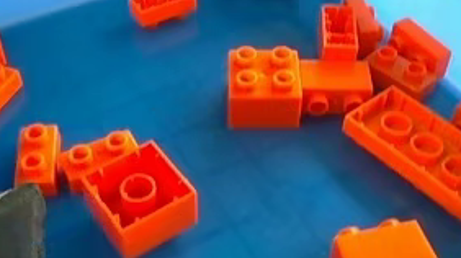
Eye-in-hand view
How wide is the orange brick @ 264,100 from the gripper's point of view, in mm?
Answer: 30
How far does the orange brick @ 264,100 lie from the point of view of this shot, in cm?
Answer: 26.1
